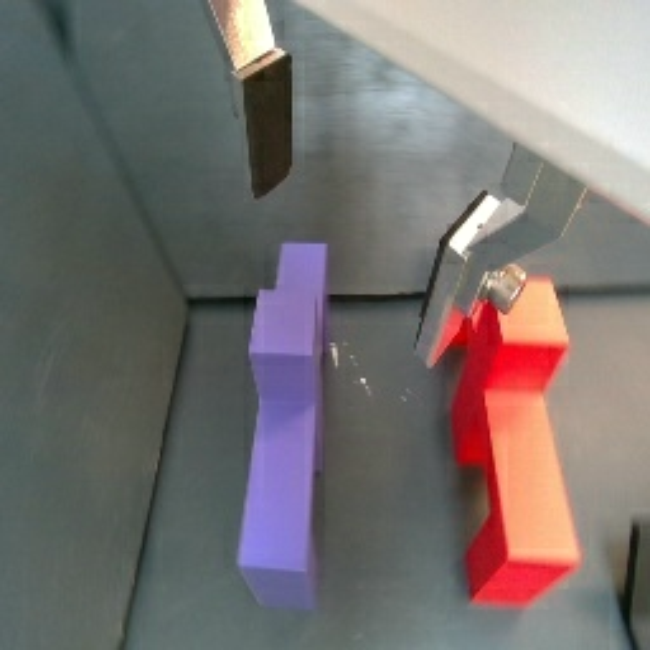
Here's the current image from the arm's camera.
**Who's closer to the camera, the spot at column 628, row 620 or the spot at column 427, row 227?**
the spot at column 628, row 620

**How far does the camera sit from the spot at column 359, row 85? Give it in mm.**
306 mm

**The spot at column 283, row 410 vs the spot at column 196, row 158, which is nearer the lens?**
the spot at column 283, row 410

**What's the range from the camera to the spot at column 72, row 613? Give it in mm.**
202 mm

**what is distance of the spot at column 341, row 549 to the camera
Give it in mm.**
239 mm

